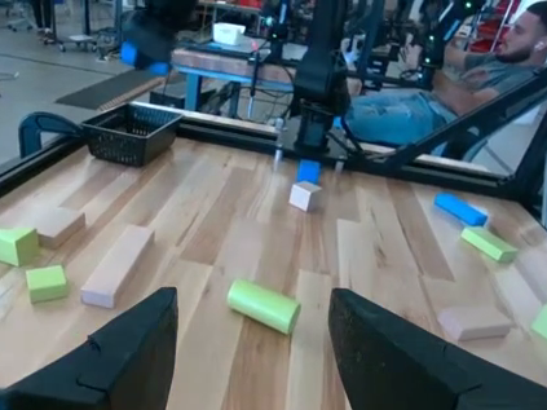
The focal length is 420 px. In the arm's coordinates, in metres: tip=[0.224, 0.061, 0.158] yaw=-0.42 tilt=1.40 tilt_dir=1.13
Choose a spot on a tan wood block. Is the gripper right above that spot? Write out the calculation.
Tan wood block: pixel (111, 273)
Spot straight below the gripper: below the image
Error right in the image: about -0.098 m
Error up in the image: about 0.238 m
Image right, in the arm's axes = (cos(yaw), sin(yaw)) = (cos(-0.42), sin(-0.42)) = (0.913, -0.408)
Image up, in the arm's axes = (-sin(yaw), cos(yaw)) = (0.408, 0.913)
Move = error right * image right + error up * image up = -0.098 * (0.913, -0.408) + 0.238 * (0.408, 0.913) = (0.008, 0.257) m
New position = tip + move = (0.224, 0.061) + (0.008, 0.257) = (0.232, 0.318) m
Distance to move = sqrt(0.008^2 + 0.257^2) = 0.257 m
Lined up (within 0.02 m)? 0.257 >= 0.02, so no
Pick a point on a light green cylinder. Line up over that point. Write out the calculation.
Light green cylinder: pixel (255, 302)
Spot straight below the gripper: below the image
Error right in the image: about 0.035 m
Error up in the image: about 0.207 m
Image right, in the arm's axes = (cos(yaw), sin(yaw)) = (cos(-0.42), sin(-0.42)) = (0.913, -0.408)
Image up, in the arm's axes = (-sin(yaw), cos(yaw)) = (0.408, 0.913)
Move = error right * image right + error up * image up = 0.035 * (0.913, -0.408) + 0.207 * (0.408, 0.913) = (0.116, 0.175) m
New position = tip + move = (0.224, 0.061) + (0.116, 0.175) = (0.340, 0.236) m
Distance to move = sqrt(0.116^2 + 0.175^2) = 0.210 m
Lined up to begin with (within 0.02 m)? 0.210 >= 0.02, so no
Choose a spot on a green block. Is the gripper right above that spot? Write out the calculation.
Green block: pixel (8, 246)
Spot straight below the gripper: below the image
Error right in the image: about -0.197 m
Error up in the image: about 0.248 m
Image right, in the arm's axes = (cos(yaw), sin(yaw)) = (cos(-0.42), sin(-0.42)) = (0.913, -0.408)
Image up, in the arm's axes = (-sin(yaw), cos(yaw)) = (0.408, 0.913)
Move = error right * image right + error up * image up = -0.197 * (0.913, -0.408) + 0.248 * (0.408, 0.913) = (-0.079, 0.307) m
New position = tip + move = (0.224, 0.061) + (-0.079, 0.307) = (0.145, 0.368) m
Distance to move = sqrt((-0.079)^2 + 0.307^2) = 0.317 m
Lined up (within 0.02 m)? 0.317 >= 0.02, so no
